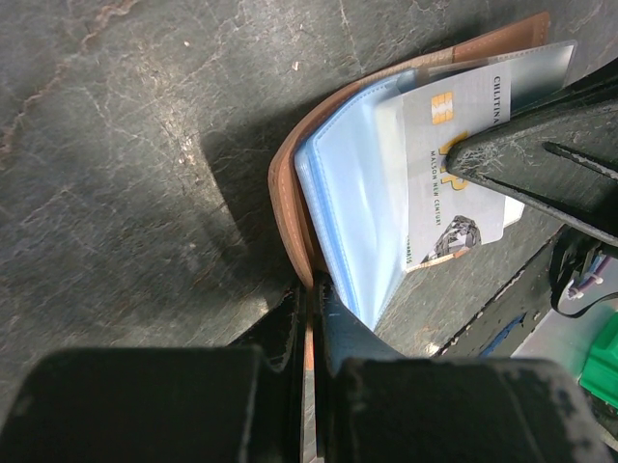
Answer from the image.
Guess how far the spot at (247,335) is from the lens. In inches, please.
3.4
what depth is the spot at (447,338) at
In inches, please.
10.7
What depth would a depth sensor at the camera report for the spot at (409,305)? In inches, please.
8.6
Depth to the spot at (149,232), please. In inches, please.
4.2
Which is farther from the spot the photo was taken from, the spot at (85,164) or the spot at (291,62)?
spot at (291,62)
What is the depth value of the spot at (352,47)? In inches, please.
5.0
